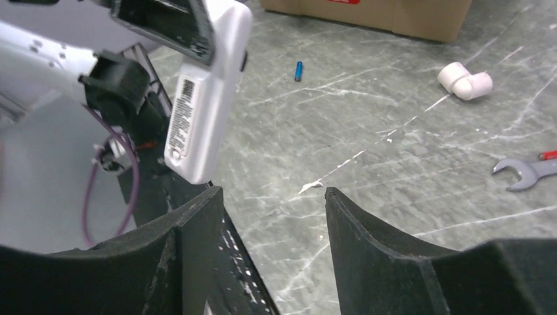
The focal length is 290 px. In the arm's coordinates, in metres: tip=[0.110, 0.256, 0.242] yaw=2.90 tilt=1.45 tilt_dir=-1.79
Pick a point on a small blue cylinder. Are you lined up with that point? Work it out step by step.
Small blue cylinder: pixel (300, 65)
Where the gripper would land if it went straight down: (318, 275)
Gap right in the image ~ -0.007 m
Gap up in the image ~ 0.362 m
Image right, in the arm's axes = (cos(yaw), sin(yaw)) = (cos(2.90), sin(2.90)) = (-0.971, 0.239)
Image up, in the arm's axes = (-sin(yaw), cos(yaw)) = (-0.239, -0.971)
Move = gap right * image right + gap up * image up = -0.007 * (-0.971, 0.239) + 0.362 * (-0.239, -0.971) = (-0.080, -0.353) m
New position = tip + move = (0.110, 0.256) + (-0.080, -0.353) = (0.030, -0.097) m
Distance to move = sqrt((-0.080)**2 + (-0.353)**2) = 0.362 m
Lined up (within 0.02 m)? 0.362 >= 0.02, so no
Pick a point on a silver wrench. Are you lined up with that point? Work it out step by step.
Silver wrench: pixel (536, 170)
Where the gripper would land if it went straight down: (318, 275)
Gap right in the image ~ 0.281 m
Gap up in the image ~ 0.110 m
Image right, in the arm's axes = (cos(yaw), sin(yaw)) = (cos(2.90), sin(2.90)) = (-0.971, 0.239)
Image up, in the arm's axes = (-sin(yaw), cos(yaw)) = (-0.239, -0.971)
Move = gap right * image right + gap up * image up = 0.281 * (-0.971, 0.239) + 0.110 * (-0.239, -0.971) = (-0.299, -0.040) m
New position = tip + move = (0.110, 0.256) + (-0.299, -0.040) = (-0.189, 0.216) m
Distance to move = sqrt((-0.299)**2 + (-0.040)**2) = 0.302 m
Lined up (within 0.02 m)? 0.302 >= 0.02, so no
